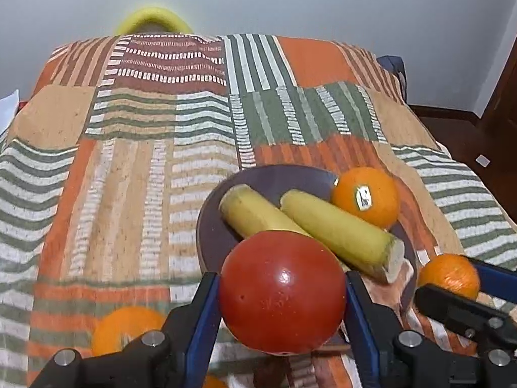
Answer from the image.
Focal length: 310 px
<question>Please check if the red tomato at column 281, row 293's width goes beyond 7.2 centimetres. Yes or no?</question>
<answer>no</answer>
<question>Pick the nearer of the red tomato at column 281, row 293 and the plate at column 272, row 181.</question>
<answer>The red tomato is in front.</answer>
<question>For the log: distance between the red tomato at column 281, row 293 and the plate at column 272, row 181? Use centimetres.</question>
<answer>I get 21.6 centimetres.</answer>
